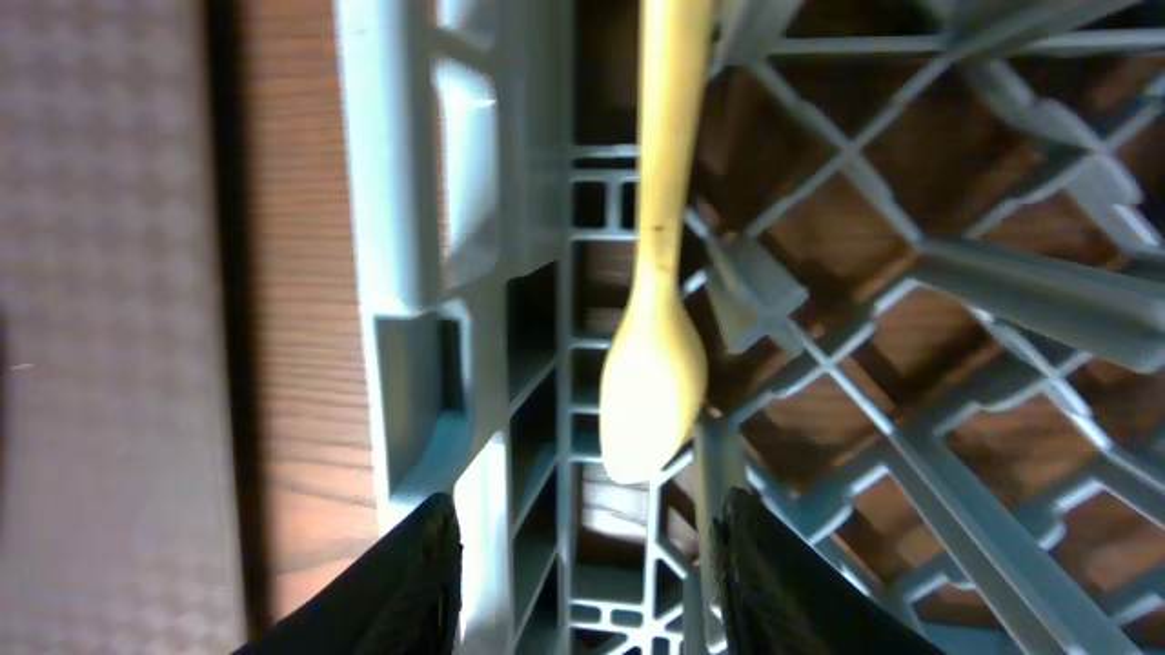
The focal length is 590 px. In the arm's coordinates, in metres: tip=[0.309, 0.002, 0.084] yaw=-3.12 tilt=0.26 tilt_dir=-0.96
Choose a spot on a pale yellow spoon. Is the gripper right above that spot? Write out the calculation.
Pale yellow spoon: pixel (652, 384)
Going straight down, the gripper lands at: (614, 405)
Offset right in the image ≈ 0.009 m
Offset up in the image ≈ 0.006 m
Image right, in the arm's axes = (cos(yaw), sin(yaw)) = (cos(-3.12), sin(-3.12)) = (-1.000, -0.022)
Image up, in the arm's axes = (-sin(yaw), cos(yaw)) = (0.022, -1.000)
Move = offset right × image right + offset up × image up = 0.009 × (-1.000, -0.022) + 0.006 × (0.022, -1.000) = (-0.009, -0.006) m
Goal = tip + move = (0.309, 0.002) + (-0.009, -0.006) = (0.300, -0.004) m
Length of the move = √((-0.009)² + (-0.006)²) = 0.011 m
Lined up (within 0.02 m)? 0.011 < 0.02, so yes
